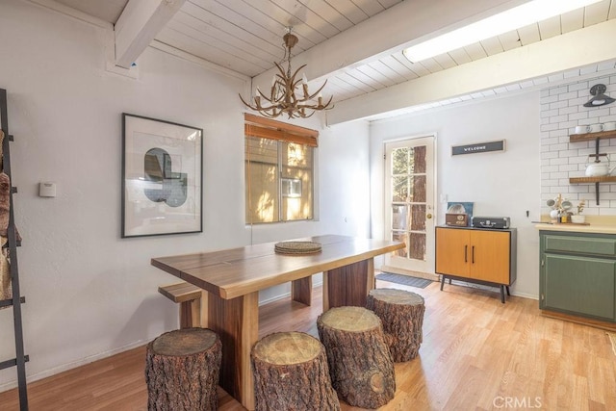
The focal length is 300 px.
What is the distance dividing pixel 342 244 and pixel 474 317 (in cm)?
167

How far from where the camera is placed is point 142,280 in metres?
2.45

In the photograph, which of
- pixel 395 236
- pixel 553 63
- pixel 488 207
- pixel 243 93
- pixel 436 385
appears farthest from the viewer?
pixel 395 236

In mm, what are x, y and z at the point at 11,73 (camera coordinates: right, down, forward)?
(-1901, -844, 1889)

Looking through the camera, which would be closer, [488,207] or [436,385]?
[436,385]

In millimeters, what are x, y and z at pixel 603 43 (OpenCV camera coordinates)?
(2155, -1178, 2148)

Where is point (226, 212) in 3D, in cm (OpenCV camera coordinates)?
(-83, 7, 303)

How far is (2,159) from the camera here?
5.79 ft

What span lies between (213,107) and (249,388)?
2.42m

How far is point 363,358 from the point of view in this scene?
68.9 inches

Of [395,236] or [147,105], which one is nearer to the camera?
[147,105]

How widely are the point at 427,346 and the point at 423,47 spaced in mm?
2514

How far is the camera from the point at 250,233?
325cm

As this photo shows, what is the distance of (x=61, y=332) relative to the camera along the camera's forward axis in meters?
2.08

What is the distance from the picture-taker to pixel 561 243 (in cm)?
291

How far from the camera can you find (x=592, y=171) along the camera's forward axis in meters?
3.02

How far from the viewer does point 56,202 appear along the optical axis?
205 centimetres

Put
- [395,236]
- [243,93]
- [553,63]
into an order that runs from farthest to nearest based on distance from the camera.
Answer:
[395,236] > [243,93] > [553,63]

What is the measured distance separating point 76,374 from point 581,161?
502 cm

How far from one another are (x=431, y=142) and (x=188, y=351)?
4088 millimetres

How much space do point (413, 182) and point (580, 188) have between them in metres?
1.91

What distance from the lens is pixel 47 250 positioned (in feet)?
6.66

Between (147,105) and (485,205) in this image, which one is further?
(485,205)
